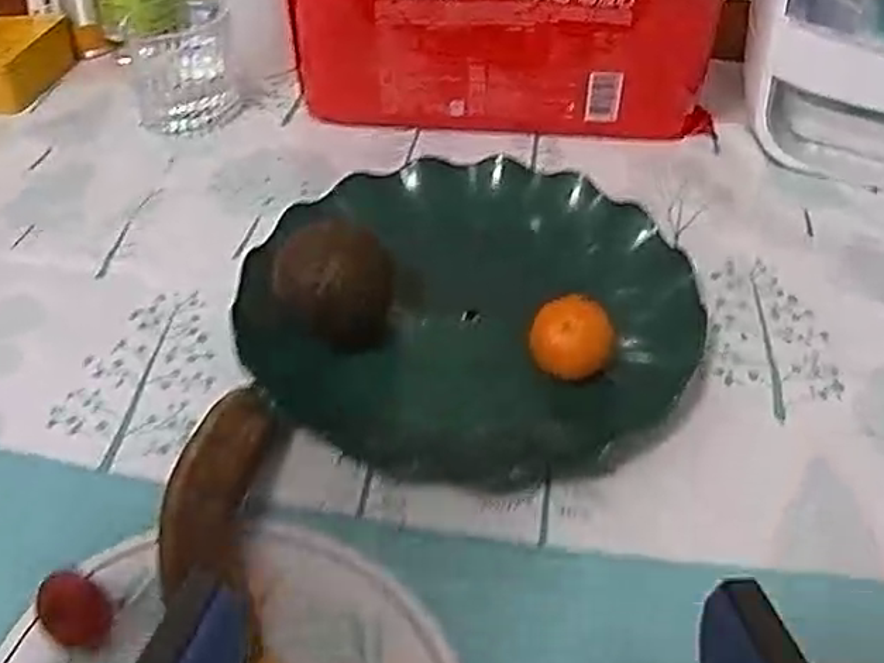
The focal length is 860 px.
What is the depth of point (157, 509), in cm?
37.1
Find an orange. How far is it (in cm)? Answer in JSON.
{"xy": [573, 333], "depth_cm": 40.4}
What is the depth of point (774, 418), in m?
0.41
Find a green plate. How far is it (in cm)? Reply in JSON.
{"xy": [454, 404], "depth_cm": 41.2}
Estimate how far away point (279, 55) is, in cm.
65.1
